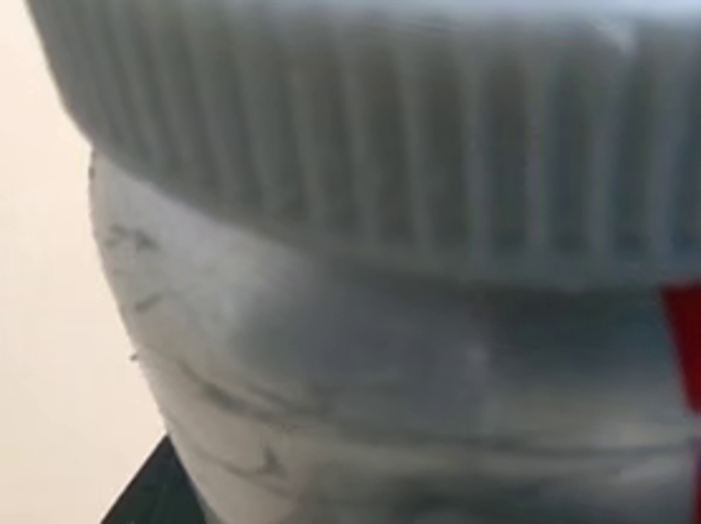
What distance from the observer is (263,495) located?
0.214ft

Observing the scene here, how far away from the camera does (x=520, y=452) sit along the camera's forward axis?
5.6 centimetres

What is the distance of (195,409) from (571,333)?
0.083 feet

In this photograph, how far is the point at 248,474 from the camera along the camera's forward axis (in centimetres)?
6.5

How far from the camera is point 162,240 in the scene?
6.2 cm

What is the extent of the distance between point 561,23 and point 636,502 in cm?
2.8

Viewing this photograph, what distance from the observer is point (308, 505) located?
0.207ft

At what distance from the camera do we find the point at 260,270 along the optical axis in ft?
0.19

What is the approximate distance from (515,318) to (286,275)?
0.01 m

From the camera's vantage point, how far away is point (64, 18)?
0.06 meters

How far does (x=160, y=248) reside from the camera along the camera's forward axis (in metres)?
0.06

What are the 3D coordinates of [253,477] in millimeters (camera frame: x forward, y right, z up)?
(65, -6, -14)

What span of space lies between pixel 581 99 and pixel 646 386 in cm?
1.8

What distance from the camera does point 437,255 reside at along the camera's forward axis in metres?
0.05

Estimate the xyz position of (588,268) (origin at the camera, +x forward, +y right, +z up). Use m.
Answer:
(0.051, 0.012, 0.000)

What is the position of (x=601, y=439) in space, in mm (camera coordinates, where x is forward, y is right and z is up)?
(55, 14, -10)
